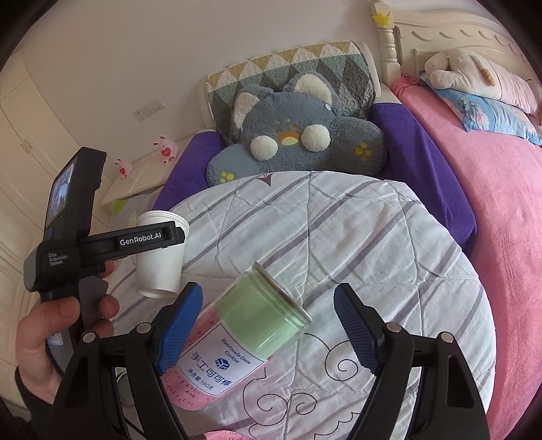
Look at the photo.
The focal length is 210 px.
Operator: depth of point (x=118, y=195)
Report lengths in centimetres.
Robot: 111.8
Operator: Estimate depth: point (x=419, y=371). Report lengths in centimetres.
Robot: 10.5
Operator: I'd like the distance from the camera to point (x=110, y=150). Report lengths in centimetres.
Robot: 122.5
